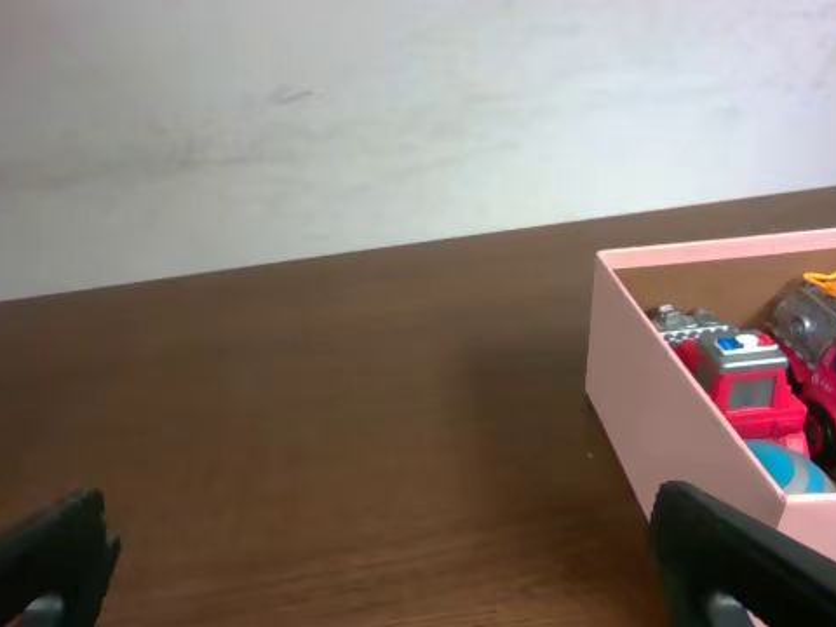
[INFO] forward gripper travel left to the toy fire truck at pixel (735, 359): 164 mm
[INFO] the blue ball at pixel (800, 478) left/right of gripper: right
[INFO] end effector approach distance the blue ball at pixel (800, 478): 113 mm
[INFO] gripper lateral delta to the toy fire truck at pixel (735, 359): 169 mm to the right
